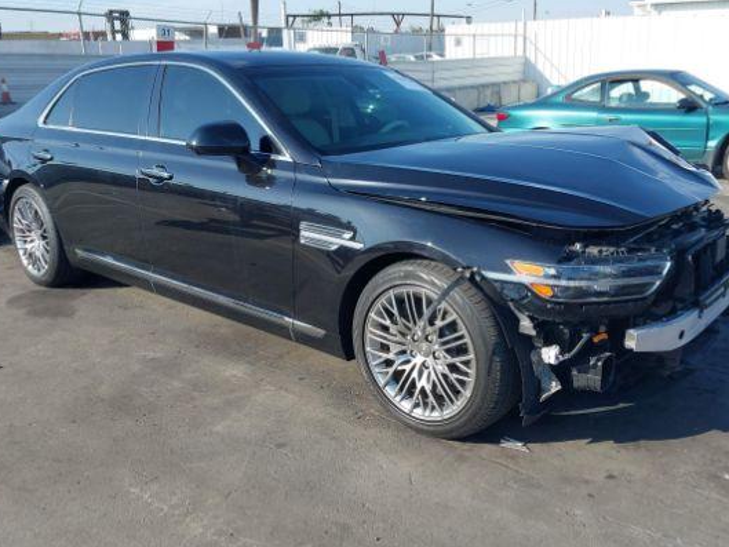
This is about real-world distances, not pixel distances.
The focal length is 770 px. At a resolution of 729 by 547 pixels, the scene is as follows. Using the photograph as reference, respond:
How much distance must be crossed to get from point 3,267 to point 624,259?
5.43 meters

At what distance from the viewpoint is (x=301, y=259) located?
3808 mm

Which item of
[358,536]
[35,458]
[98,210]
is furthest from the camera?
[98,210]

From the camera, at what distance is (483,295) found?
3200mm

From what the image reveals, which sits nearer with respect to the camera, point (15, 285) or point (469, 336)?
point (469, 336)

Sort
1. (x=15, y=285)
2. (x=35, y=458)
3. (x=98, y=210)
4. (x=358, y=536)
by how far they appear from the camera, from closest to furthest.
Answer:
(x=358, y=536), (x=35, y=458), (x=98, y=210), (x=15, y=285)

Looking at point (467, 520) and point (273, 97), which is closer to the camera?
point (467, 520)

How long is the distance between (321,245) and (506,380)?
1105 mm

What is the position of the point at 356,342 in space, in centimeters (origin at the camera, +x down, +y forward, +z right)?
(33, 368, -4)

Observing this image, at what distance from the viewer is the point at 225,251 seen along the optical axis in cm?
420

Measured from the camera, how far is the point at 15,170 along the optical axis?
18.8 ft

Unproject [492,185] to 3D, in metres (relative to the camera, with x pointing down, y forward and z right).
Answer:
(-0.38, 3.32, 0.55)

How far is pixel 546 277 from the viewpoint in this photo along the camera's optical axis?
304 centimetres

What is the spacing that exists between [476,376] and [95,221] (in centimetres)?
302

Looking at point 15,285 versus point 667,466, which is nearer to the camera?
point 667,466

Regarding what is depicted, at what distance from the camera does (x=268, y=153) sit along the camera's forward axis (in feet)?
13.0

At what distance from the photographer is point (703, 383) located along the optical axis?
401 centimetres

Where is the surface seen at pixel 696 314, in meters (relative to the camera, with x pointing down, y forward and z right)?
(0.18, 3.32, 1.43)

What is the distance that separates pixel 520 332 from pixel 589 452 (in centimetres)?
69

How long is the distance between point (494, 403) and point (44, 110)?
161 inches

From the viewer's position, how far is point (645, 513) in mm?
2942

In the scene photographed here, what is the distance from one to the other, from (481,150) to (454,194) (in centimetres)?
59

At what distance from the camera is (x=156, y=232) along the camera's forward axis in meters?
4.62
